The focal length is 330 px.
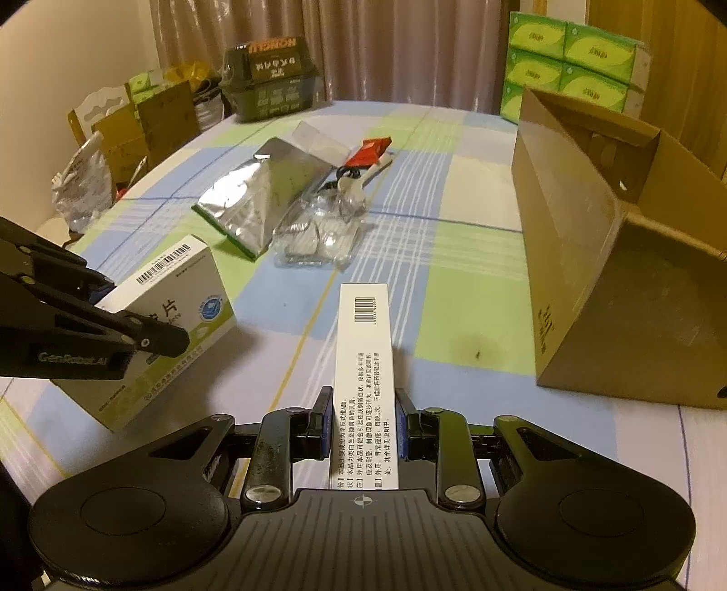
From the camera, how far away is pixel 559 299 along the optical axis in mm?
181

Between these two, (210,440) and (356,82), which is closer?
(210,440)

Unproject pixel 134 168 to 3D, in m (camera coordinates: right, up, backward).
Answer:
(-0.842, 0.540, -0.966)

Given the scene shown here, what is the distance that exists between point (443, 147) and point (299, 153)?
0.228 metres

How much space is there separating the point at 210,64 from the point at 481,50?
4.238ft

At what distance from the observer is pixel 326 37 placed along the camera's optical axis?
1116mm

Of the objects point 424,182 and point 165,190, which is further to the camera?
point 165,190

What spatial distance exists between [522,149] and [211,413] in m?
0.398

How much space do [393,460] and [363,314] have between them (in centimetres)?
6.9

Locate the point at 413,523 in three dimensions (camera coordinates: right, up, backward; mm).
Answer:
(9, -36, -51)

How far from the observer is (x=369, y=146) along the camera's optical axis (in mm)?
413

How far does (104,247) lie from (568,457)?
484mm

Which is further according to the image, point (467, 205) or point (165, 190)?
point (165, 190)

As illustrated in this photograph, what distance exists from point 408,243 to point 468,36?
1.359m

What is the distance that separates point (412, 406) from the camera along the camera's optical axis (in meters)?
0.115

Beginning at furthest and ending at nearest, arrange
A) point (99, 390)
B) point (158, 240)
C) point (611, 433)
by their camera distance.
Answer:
point (158, 240)
point (611, 433)
point (99, 390)

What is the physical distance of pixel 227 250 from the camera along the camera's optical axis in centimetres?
31.1

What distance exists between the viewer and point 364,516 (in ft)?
0.172

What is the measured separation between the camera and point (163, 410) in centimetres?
19.6

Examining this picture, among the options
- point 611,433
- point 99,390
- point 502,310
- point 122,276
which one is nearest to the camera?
point 99,390

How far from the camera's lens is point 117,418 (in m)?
0.157

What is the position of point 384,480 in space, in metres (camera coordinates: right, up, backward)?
(0.007, -0.056, -0.105)

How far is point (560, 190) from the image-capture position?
0.618 ft
